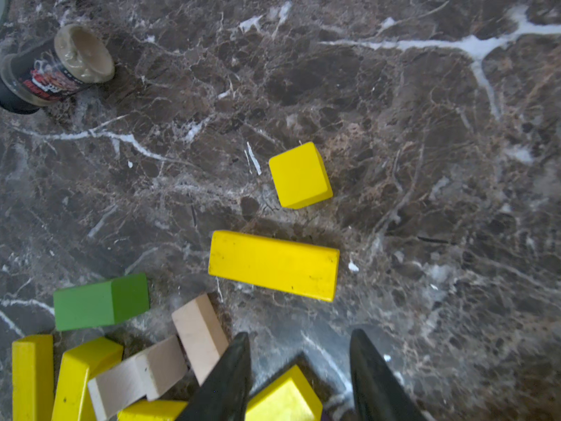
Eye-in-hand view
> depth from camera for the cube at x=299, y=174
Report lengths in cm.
13.9 centimetres
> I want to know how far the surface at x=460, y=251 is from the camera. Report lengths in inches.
5.3 inches
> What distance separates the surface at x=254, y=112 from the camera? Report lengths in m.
0.184 metres
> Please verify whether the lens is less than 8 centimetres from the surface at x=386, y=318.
no
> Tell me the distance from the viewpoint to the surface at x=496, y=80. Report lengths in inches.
5.2 inches
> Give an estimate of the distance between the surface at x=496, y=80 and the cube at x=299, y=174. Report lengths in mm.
131 millimetres
